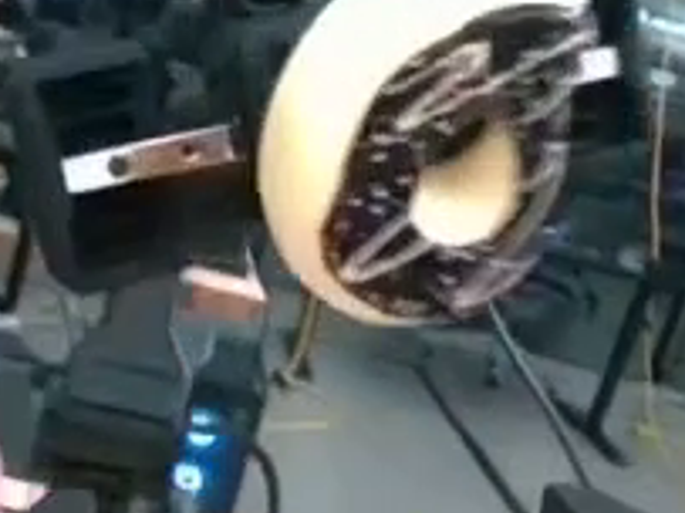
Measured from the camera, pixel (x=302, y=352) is 4.48 m away.
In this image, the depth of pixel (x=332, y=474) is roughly 3.42 m.
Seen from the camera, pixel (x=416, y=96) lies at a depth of 0.22 m.
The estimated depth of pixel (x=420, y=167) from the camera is 0.23 m.
